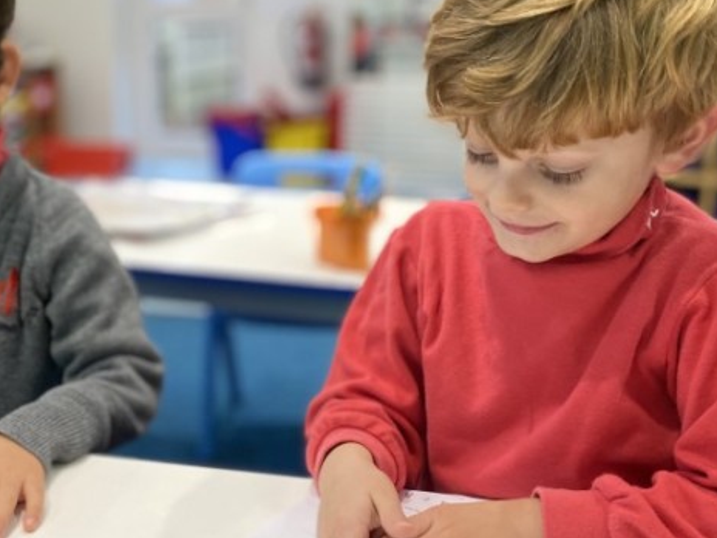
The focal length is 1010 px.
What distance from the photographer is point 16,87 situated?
1100mm

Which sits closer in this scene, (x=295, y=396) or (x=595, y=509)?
(x=595, y=509)

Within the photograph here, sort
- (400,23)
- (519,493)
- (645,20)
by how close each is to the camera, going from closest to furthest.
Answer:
(645,20) → (519,493) → (400,23)

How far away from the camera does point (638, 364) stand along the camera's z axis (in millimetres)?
827

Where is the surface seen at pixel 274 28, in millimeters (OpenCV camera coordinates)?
(-389, -1103, 4655)

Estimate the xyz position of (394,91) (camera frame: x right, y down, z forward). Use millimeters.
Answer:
(149, -742, 4287)

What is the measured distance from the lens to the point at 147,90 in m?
4.94

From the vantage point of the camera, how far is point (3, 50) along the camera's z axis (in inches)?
40.7

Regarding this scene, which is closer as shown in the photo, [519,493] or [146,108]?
[519,493]

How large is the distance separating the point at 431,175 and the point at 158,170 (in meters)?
1.45

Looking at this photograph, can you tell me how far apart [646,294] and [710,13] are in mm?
215

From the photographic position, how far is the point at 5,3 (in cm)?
103

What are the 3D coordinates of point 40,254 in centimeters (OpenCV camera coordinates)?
(-33, -2, 103)

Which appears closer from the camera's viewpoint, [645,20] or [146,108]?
[645,20]

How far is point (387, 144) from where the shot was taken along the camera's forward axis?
14.2 ft

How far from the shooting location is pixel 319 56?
4583 millimetres

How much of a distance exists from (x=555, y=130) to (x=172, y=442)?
6.38 feet

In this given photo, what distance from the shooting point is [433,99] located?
78 centimetres

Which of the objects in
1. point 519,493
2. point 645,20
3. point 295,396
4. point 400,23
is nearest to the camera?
point 645,20

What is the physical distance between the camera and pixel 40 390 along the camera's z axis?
1066 millimetres

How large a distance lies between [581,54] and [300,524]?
1.32ft

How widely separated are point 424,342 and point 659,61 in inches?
12.4

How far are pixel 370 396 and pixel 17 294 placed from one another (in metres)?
0.40
